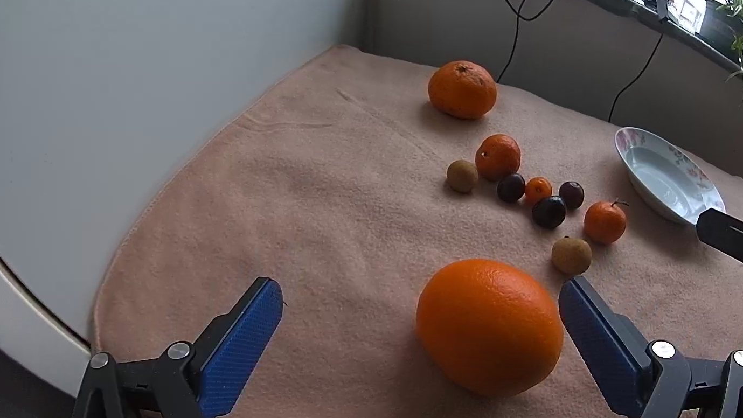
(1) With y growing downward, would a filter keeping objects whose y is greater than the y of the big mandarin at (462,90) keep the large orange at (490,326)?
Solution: yes
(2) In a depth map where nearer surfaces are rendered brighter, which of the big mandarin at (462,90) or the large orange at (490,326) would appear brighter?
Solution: the large orange
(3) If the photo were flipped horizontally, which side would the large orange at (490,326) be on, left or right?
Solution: left
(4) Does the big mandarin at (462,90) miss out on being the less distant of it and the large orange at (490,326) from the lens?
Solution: yes
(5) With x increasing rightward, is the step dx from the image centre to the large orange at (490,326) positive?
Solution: yes
